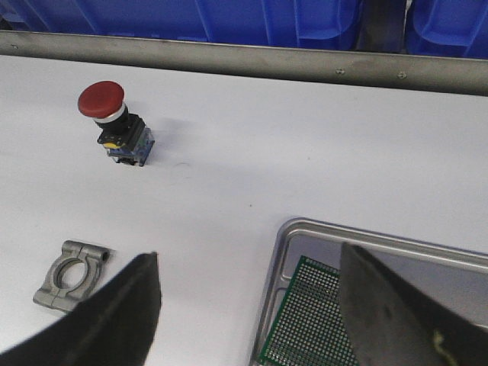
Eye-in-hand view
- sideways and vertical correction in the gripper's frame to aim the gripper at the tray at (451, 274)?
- right: 14.0 centimeters, then down: 8.4 centimeters
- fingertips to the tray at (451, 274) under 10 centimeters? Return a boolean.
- false
